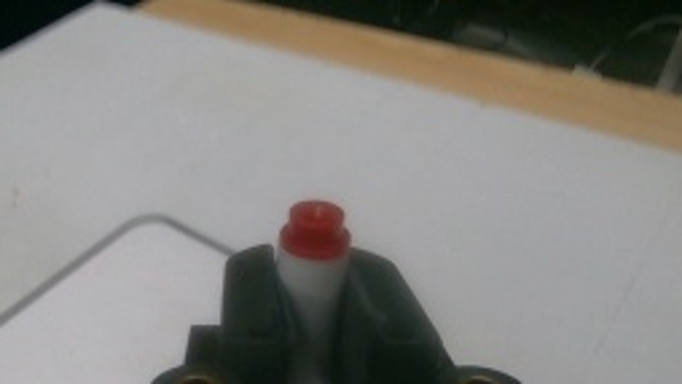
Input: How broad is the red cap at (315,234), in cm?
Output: About 1.0 cm across.
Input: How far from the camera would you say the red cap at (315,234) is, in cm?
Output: 9.0 cm from the camera.
